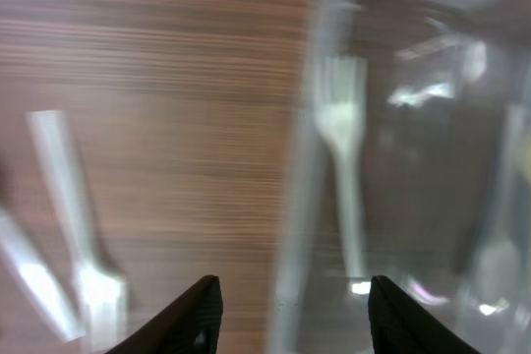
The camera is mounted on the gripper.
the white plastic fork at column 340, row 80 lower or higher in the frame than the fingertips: Higher.
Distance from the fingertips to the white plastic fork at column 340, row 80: 164 mm.
